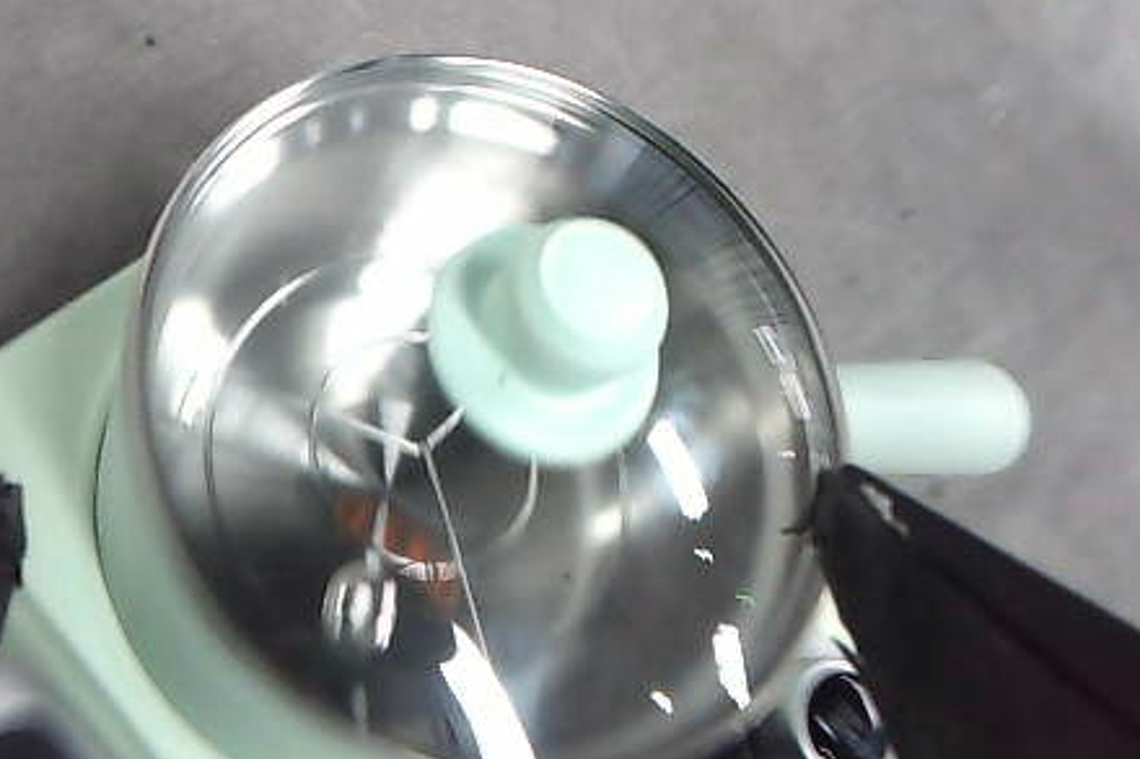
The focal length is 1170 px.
- How wide is the green knob @ (558, 338), so I know how far to open the claw in cm? Say it as you would aloud.
- four centimetres
- So how far away from us is the green knob @ (558, 338) in this picture in cm? Say it as you would aloud.
- twenty-one centimetres
